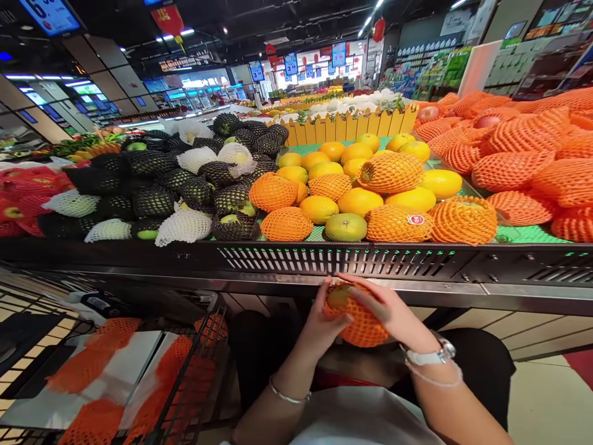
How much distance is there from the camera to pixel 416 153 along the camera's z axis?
484mm

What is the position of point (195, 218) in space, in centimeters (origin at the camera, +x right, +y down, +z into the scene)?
(-21.3, -1.0, 40.1)

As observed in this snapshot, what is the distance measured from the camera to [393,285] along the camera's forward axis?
0.44m

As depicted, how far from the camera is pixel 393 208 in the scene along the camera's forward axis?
12.63 inches

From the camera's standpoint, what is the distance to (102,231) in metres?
0.42

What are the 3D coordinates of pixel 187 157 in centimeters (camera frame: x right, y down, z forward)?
(-28.0, -22.2, 49.3)

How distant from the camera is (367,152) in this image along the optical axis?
0.54 meters

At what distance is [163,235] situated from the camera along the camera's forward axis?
36.8 centimetres

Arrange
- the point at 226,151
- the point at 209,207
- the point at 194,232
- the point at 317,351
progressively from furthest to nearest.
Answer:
the point at 226,151 → the point at 209,207 → the point at 194,232 → the point at 317,351

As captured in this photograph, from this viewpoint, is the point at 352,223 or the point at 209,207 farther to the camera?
the point at 209,207

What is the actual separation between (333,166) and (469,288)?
0.45 meters

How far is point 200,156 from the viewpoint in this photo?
49.1 centimetres

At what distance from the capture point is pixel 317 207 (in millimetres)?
381

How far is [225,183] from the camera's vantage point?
0.46m

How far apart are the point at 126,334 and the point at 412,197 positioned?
2.867ft

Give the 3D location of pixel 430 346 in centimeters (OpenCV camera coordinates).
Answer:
(16.1, 19.8, 23.5)

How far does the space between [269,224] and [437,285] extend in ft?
1.23

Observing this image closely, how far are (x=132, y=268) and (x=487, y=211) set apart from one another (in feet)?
3.11

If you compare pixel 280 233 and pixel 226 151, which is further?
pixel 226 151

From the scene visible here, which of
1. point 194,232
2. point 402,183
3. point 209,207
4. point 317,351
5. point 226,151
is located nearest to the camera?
point 317,351

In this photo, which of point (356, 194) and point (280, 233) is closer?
point (280, 233)

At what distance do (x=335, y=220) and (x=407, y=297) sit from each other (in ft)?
0.98

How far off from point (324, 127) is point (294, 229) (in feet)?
2.05
